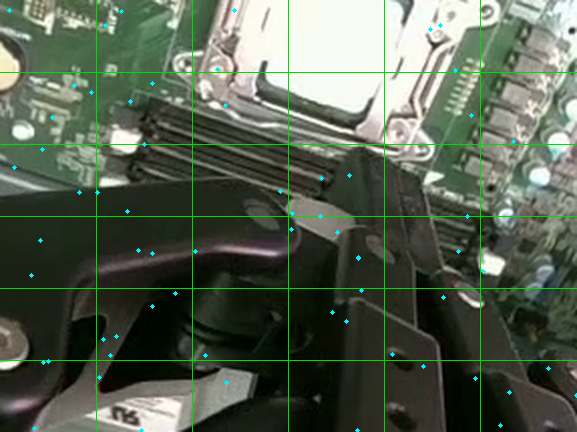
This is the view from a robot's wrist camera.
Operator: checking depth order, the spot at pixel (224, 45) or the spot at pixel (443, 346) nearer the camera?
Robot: spot at pixel (443, 346)
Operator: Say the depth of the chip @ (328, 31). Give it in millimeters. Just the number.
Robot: 282
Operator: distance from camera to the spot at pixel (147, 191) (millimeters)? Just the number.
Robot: 108
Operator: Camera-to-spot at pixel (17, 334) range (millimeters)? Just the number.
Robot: 76
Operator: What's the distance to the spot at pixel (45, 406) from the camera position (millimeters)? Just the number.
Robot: 73
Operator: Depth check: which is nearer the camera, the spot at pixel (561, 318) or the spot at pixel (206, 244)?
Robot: spot at pixel (206, 244)
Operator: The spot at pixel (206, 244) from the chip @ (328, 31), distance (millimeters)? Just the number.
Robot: 192
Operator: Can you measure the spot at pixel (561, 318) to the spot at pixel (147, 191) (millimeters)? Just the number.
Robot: 275
